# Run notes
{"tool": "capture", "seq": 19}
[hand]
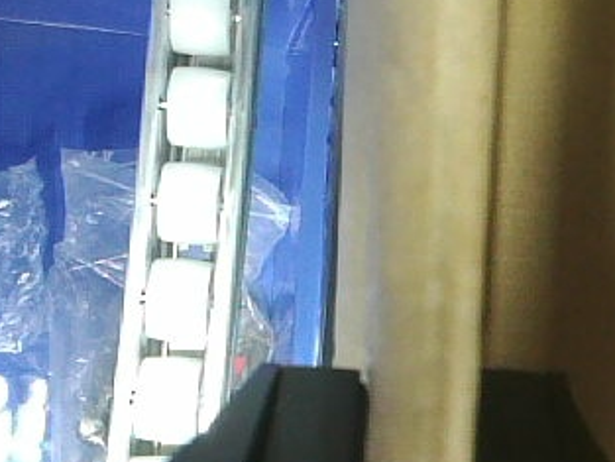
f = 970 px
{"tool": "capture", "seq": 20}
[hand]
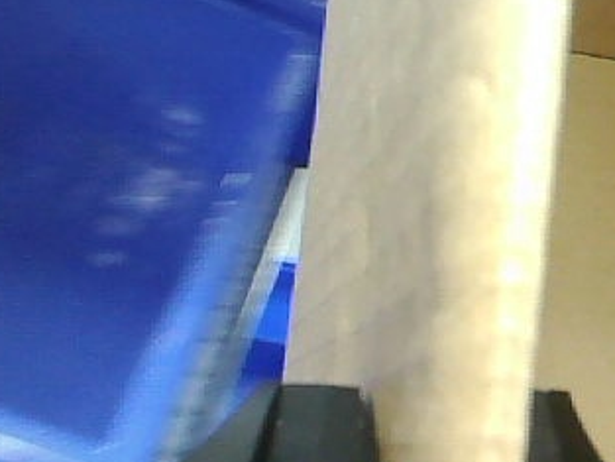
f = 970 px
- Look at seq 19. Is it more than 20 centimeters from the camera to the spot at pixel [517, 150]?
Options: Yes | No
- Yes
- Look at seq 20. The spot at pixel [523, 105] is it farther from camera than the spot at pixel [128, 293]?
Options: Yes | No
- No
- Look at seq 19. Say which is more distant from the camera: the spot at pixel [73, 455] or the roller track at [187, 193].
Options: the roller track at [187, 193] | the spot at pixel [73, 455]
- the spot at pixel [73, 455]
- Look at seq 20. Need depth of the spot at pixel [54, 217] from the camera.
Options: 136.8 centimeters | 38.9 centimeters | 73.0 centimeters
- 73.0 centimeters
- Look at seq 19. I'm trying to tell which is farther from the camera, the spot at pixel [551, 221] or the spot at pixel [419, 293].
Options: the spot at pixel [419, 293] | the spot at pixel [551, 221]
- the spot at pixel [551, 221]
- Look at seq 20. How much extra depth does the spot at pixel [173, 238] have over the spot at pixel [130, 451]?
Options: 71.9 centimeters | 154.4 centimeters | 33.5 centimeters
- 33.5 centimeters
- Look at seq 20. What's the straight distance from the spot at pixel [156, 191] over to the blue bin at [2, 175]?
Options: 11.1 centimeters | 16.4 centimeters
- 11.1 centimeters
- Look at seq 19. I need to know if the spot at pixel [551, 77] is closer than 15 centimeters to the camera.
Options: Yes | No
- No
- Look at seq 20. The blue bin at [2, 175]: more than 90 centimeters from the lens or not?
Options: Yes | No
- No
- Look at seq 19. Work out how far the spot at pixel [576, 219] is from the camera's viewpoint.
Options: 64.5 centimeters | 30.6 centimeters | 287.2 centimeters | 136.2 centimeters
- 30.6 centimeters
